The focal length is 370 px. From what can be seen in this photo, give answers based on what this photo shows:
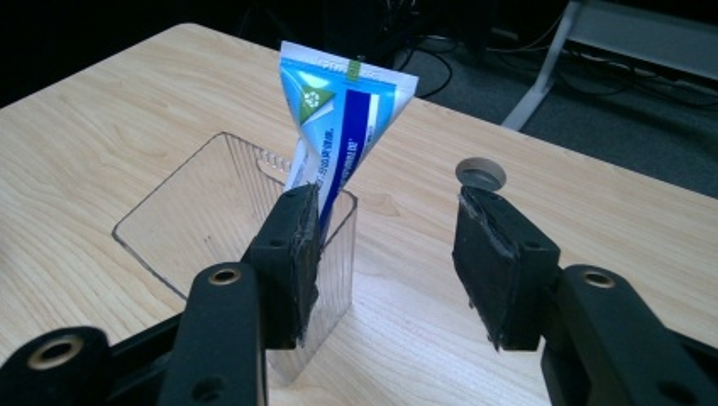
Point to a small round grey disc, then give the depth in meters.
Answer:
[481, 175], 0.369 meters

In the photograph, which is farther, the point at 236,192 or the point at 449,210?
the point at 449,210

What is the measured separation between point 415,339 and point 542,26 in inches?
69.88

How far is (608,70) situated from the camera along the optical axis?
163.4 cm

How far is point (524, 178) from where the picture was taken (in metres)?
0.362

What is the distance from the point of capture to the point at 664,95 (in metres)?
1.506

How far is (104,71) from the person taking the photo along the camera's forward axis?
1.676ft

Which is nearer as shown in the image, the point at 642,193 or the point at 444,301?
the point at 444,301

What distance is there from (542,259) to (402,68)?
168.4 centimetres

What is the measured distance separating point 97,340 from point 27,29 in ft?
3.056

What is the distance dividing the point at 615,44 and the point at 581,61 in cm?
45.3

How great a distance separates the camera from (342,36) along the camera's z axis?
4.887 ft

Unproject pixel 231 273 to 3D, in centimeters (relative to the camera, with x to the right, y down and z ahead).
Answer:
(-2.4, 1.4, 7.1)

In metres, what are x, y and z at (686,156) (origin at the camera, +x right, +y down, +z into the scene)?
(1.150, -0.162, 1.279)

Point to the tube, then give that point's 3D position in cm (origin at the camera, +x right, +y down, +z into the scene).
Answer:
[342, 119], at (-0.6, -3.4, 15.0)

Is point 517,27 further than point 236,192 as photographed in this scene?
Yes

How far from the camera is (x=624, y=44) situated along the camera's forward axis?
1.253 meters

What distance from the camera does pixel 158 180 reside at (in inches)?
14.66

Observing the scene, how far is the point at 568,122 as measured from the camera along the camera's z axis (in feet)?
4.601
